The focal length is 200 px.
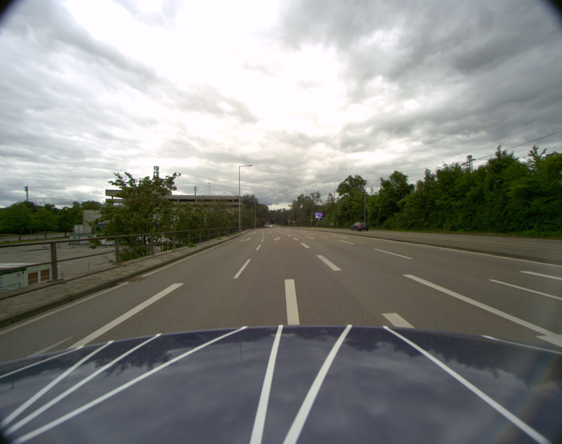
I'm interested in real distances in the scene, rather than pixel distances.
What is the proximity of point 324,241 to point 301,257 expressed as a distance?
26.0 feet

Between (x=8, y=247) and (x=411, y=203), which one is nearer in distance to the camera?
(x=411, y=203)

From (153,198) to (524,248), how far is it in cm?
2298

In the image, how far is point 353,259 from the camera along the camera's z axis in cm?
860

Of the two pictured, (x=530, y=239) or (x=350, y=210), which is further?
(x=350, y=210)

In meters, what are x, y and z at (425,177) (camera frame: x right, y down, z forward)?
(17.68, -5.40, 25.02)

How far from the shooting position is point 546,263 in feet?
21.5

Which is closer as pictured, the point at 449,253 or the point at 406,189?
the point at 449,253

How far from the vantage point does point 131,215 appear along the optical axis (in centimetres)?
1525

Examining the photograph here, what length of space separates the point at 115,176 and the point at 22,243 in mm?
79449

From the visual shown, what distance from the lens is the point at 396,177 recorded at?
33354mm

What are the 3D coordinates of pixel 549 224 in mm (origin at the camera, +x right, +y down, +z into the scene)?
(18688, 170, 14163)

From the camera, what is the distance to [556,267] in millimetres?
6291

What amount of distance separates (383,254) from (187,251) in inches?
414

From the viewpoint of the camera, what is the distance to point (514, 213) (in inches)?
626

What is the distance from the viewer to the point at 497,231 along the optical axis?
17.2 m

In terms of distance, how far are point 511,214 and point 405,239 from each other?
896 centimetres

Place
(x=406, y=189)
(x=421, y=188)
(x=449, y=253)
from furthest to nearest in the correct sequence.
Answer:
1. (x=406, y=189)
2. (x=421, y=188)
3. (x=449, y=253)

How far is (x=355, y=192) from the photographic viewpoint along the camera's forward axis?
145 ft

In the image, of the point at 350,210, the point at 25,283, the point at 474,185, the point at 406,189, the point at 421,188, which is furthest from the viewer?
the point at 350,210

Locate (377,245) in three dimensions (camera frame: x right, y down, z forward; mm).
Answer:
(6251, 1534, 13248)

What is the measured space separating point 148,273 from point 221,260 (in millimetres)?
3031

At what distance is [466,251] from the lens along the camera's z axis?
9.33 m
